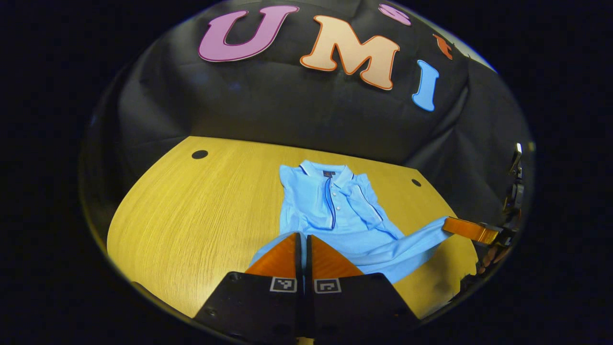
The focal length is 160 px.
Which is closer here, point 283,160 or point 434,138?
point 283,160

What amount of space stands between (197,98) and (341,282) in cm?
59.7

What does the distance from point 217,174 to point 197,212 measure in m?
0.134

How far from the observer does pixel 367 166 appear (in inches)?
21.10

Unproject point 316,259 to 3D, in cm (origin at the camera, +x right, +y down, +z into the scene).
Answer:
(0.7, 7.1, 9.6)

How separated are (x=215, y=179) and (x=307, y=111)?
0.350 metres

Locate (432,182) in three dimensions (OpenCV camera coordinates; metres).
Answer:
(0.688, 0.051, 0.624)

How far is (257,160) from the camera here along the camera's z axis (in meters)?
0.419

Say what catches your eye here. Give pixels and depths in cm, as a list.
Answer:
- light blue polo shirt (330,206): 30.9 cm
- wooden table (191,215): 21.8 cm

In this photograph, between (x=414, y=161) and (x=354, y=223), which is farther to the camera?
(x=414, y=161)

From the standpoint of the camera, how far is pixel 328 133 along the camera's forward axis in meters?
0.518

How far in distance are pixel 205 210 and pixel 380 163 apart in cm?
62.8

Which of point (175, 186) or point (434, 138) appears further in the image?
point (434, 138)

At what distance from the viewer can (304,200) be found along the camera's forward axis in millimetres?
315

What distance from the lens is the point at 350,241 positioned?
0.823 ft

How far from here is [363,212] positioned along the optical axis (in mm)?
307

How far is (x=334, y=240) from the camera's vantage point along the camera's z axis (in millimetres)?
248

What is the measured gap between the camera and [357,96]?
41.7 cm
